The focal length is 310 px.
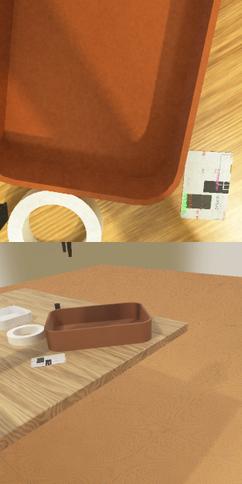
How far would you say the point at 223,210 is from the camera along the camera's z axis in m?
0.37

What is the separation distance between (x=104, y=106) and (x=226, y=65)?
14.1 centimetres

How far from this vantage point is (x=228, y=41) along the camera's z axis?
1.085 ft

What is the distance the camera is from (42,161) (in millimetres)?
364

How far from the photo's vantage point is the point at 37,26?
0.33 metres

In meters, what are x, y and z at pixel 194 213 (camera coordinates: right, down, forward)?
(0.089, 0.112, 0.373)

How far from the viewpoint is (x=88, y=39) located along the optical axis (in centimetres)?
33.2

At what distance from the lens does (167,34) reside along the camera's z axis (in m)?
0.33

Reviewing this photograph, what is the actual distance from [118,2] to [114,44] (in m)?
0.04

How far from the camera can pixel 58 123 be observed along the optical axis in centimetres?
35.3

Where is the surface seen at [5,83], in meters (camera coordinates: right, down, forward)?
(-0.126, -0.041, 0.339)

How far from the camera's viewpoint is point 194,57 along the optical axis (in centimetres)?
31.3

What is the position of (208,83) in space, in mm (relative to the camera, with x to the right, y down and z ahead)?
(96, -42, 341)

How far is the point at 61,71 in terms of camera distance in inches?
13.41
